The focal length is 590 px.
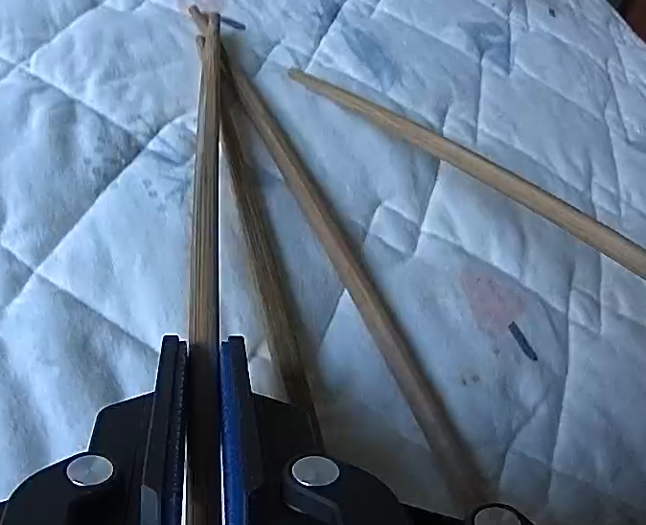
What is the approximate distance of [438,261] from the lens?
19.7 centimetres

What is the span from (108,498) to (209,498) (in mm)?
35

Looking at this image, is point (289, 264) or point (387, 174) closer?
point (289, 264)

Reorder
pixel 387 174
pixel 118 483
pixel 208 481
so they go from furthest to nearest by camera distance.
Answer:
pixel 387 174 → pixel 208 481 → pixel 118 483

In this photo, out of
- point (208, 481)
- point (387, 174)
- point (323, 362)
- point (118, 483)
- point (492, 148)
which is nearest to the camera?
point (118, 483)

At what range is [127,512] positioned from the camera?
76 mm

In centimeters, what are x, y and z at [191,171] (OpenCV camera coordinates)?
(-4.3, -3.0, 18.7)

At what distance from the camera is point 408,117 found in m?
0.243

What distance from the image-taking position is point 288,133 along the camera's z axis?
0.694 ft

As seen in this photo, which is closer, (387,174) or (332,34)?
(387,174)

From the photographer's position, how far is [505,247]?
0.212 meters

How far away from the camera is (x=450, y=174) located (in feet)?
0.744

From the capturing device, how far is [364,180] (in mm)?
209

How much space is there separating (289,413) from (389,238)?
0.105m

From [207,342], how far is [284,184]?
80mm

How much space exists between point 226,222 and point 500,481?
11.2 cm

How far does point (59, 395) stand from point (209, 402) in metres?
0.040

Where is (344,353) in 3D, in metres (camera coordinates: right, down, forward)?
(0.006, 0.025, 0.164)

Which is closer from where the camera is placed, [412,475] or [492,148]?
[412,475]

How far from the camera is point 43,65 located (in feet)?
0.645

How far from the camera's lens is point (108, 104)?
19.4cm

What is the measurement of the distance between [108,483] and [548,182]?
22.2 centimetres

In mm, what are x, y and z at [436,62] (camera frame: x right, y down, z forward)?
(59, -97, 279)
